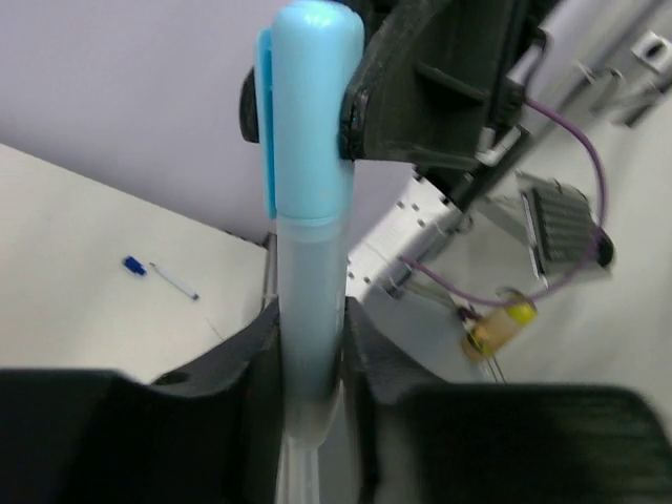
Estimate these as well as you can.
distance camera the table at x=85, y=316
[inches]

The table at x=85, y=316 has a depth from the camera of 19.9 in.

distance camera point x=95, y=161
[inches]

Point x=95, y=161 has a depth from the camera of 27.8 in.

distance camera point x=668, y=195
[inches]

Point x=668, y=195 has a depth from the camera of 38.2 in.

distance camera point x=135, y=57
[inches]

Point x=135, y=57 has a depth from the camera of 24.0 in.

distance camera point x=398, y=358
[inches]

Point x=398, y=358 has a depth from the camera of 3.5 in.

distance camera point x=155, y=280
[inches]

Point x=155, y=280 has a depth from the camera of 23.8 in.

